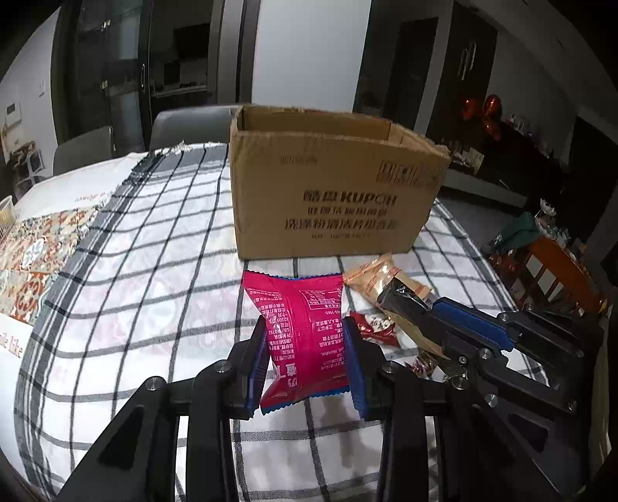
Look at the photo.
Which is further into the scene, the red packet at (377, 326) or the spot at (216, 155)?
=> The spot at (216, 155)
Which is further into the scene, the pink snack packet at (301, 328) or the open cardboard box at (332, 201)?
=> The open cardboard box
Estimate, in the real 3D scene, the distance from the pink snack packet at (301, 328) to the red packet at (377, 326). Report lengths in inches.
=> 5.1 in
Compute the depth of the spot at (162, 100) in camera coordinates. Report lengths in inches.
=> 86.4 in
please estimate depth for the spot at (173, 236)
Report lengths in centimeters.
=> 29.0 cm
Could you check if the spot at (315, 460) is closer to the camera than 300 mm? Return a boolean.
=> True
